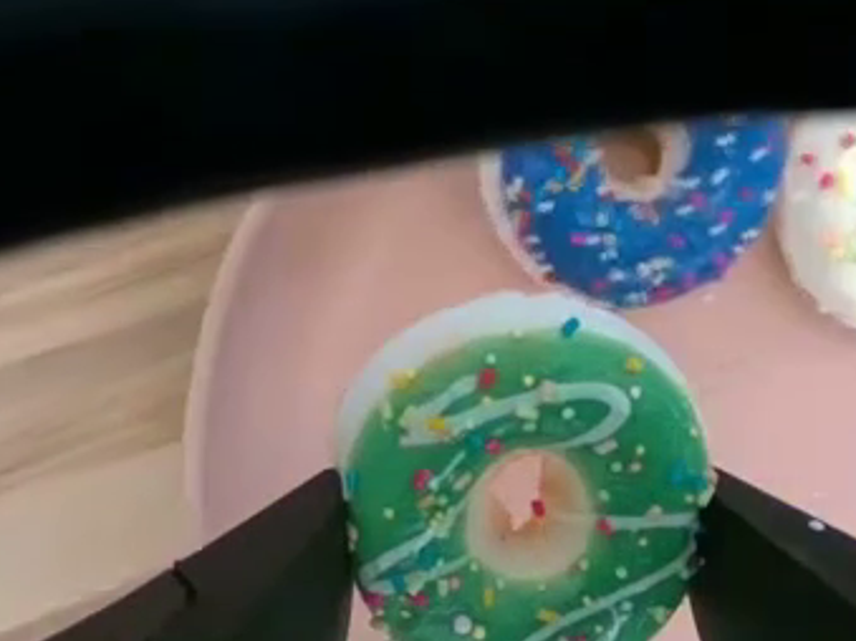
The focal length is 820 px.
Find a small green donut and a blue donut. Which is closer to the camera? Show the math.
Small green donut: at (526, 394), depth ≈ 9.4 cm
Blue donut: at (627, 241), depth ≈ 14.9 cm
Depths: 9.4 < 14.9
Closer to the camera: small green donut
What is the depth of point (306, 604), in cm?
8.1
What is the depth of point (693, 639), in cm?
18.3
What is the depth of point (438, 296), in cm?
15.4
